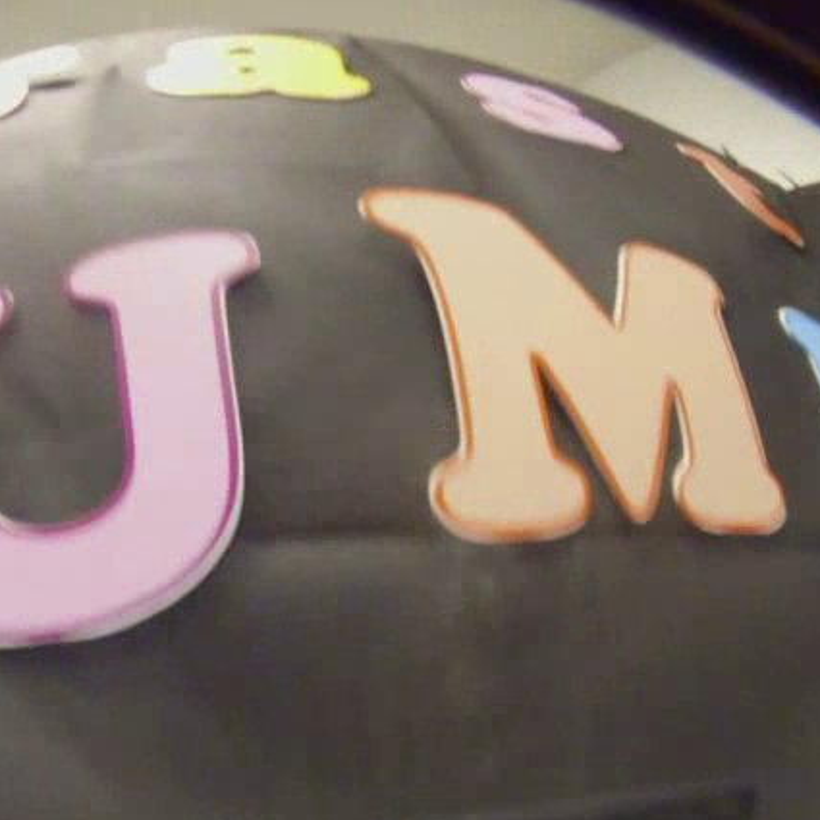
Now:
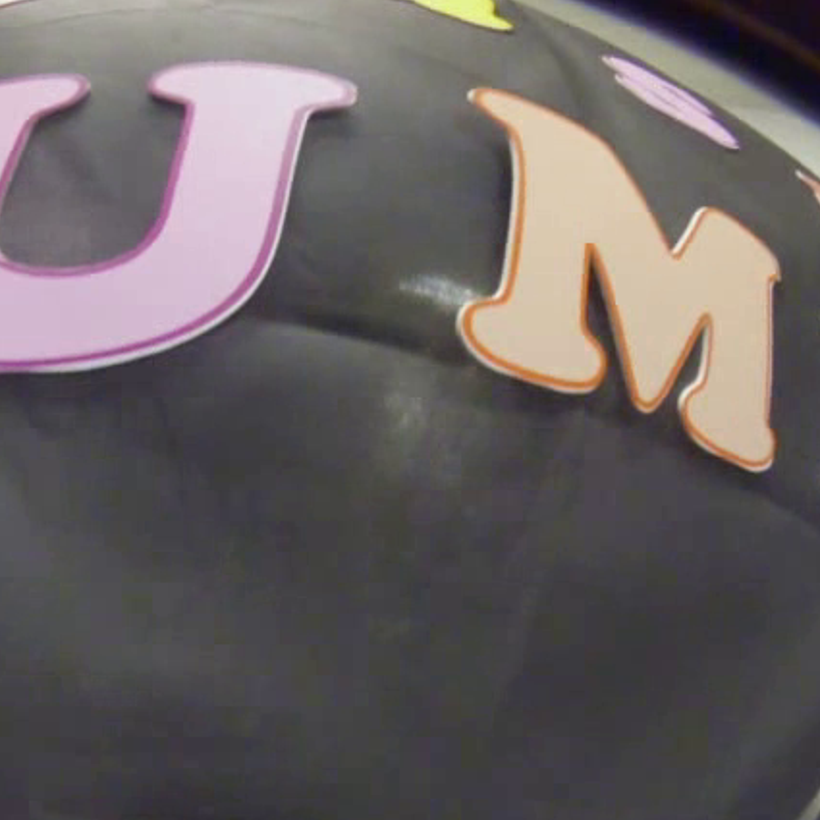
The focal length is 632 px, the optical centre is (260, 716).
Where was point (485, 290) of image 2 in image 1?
[447, 449]
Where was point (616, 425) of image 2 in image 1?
[619, 540]
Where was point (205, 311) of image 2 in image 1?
[199, 551]
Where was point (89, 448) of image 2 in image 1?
[134, 700]
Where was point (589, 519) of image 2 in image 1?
[622, 647]
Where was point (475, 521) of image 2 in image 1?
[511, 686]
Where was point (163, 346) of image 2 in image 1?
[171, 597]
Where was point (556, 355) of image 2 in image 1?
[539, 499]
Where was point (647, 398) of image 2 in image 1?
[641, 504]
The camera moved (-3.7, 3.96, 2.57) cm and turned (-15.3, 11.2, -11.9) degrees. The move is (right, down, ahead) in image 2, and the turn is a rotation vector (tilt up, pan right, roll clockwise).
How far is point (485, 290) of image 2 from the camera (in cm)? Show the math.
Match in image 1: (447, 449)
Lens distortion: too large to triangulate
Depth by eye ≈ 26.4 cm
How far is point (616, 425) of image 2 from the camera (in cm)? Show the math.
Match in image 1: (619, 540)
Lens distortion: too large to triangulate
Depth by eye ≈ 32.4 cm
